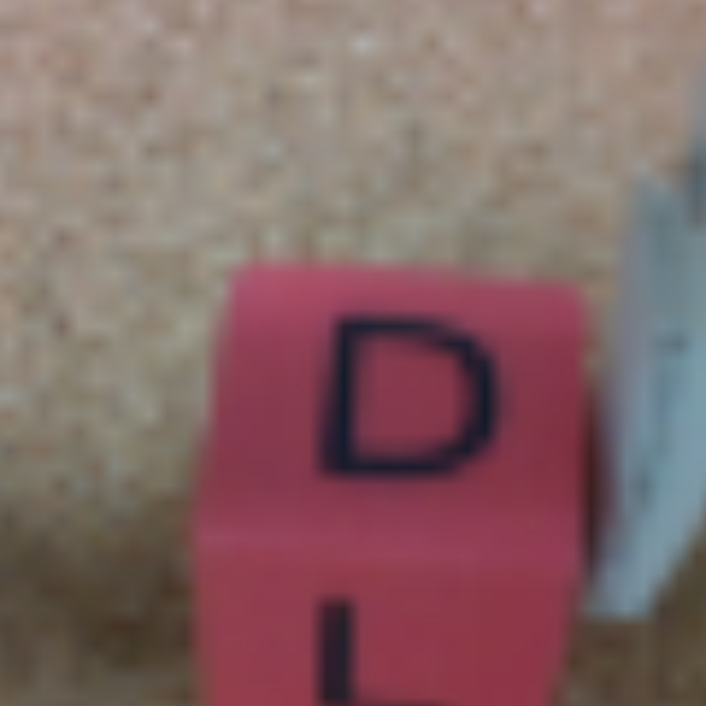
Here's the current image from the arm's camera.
- The surface at column 379, row 503 or the surface at column 591, row 8, which one's closer?
A: the surface at column 379, row 503
B: the surface at column 591, row 8
- A
- The surface at column 326, row 467 or the surface at column 679, row 661, which one's closer?
A: the surface at column 679, row 661
B: the surface at column 326, row 467
- B
- The surface at column 520, row 8 or the surface at column 8, row 520, which one's closer?
A: the surface at column 520, row 8
B: the surface at column 8, row 520
- B
- is the surface at column 255, row 26 closer than 60 cm to the camera
A: Yes
B: No
- A
- What's the distance between the surface at column 326, row 467 and the surface at column 8, row 520?
A: 2.6 cm
B: 5.0 cm
- B
- In three-dimensional space, how far apart are the surface at column 255, row 26 and the surface at column 591, row 8?
A: 6.6 cm
B: 4.5 cm
- B
